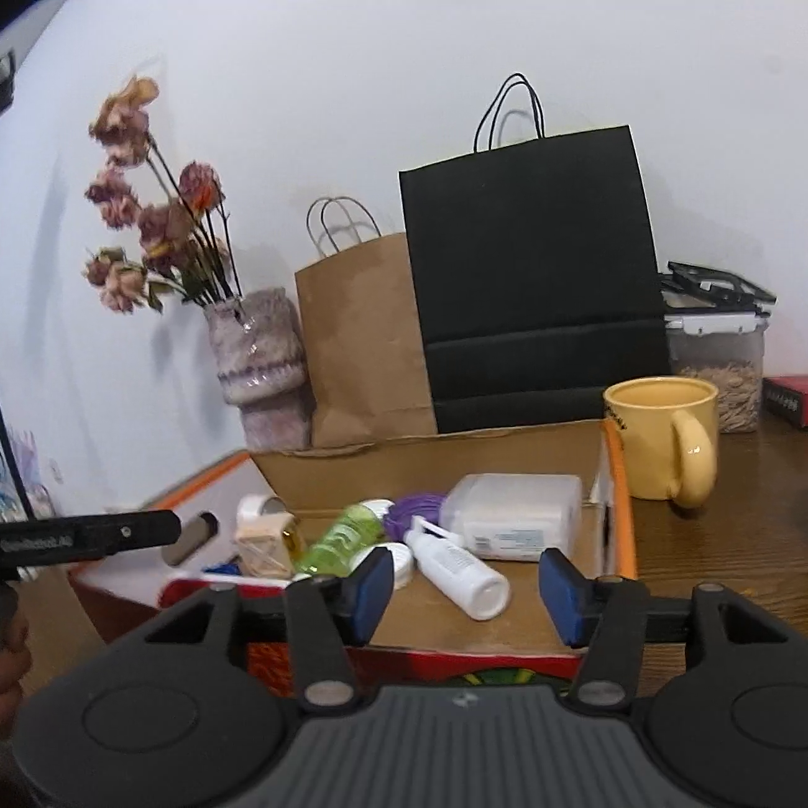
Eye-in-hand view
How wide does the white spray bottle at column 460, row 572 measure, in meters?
Maybe 0.028 m.

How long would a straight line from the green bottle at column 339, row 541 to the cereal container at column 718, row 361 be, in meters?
Approximately 0.382 m.

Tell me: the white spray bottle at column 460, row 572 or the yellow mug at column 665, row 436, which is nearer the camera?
The white spray bottle, I think.

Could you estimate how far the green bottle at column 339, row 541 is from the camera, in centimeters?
Somewhere near 31.1 cm.

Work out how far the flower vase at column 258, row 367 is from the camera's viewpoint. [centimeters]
It's about 57.0 cm away.

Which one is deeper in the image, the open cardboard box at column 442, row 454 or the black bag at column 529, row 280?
The black bag is deeper.

